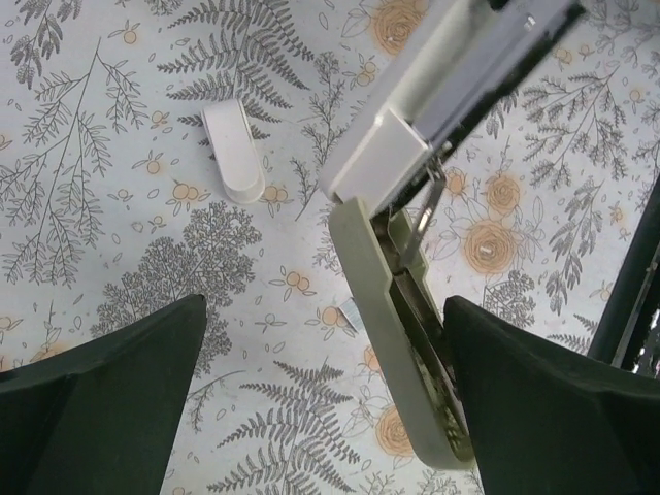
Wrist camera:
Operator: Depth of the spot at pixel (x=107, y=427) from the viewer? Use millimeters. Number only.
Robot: 86
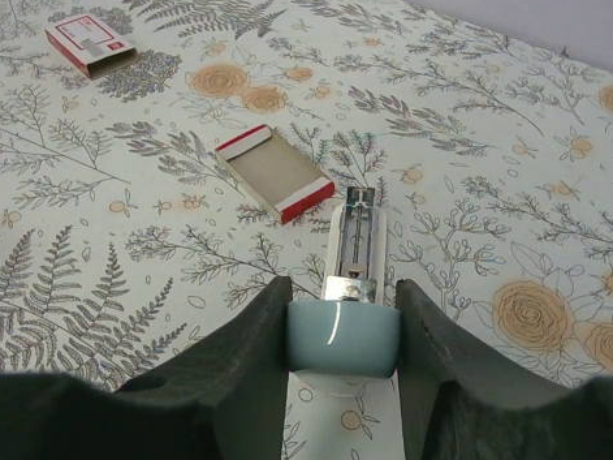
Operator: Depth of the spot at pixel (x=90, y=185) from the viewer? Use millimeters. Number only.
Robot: 308
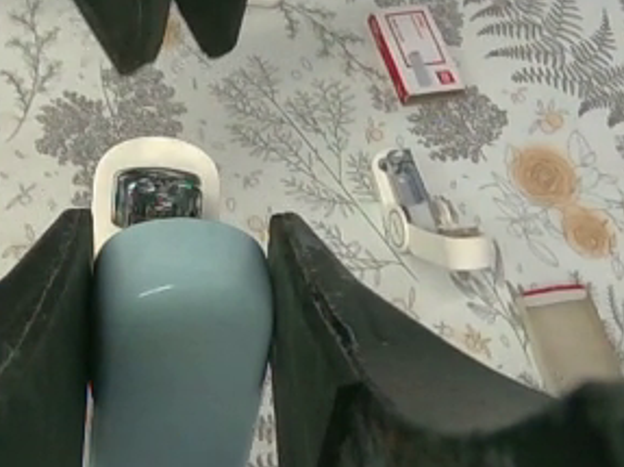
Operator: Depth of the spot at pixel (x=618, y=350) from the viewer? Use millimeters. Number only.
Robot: 485
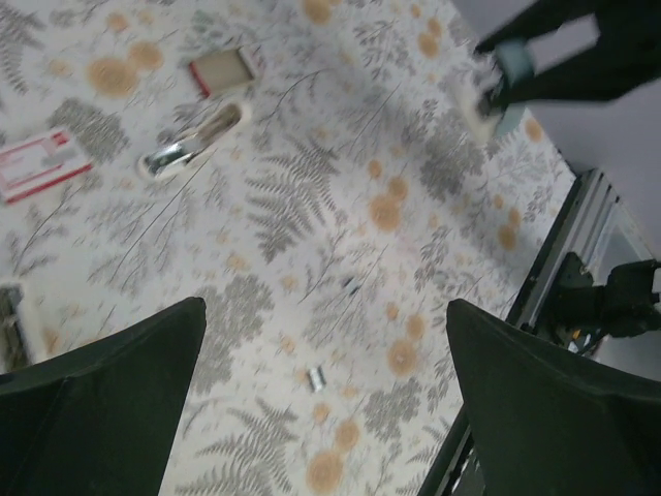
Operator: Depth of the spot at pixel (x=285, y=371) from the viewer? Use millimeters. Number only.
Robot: 396
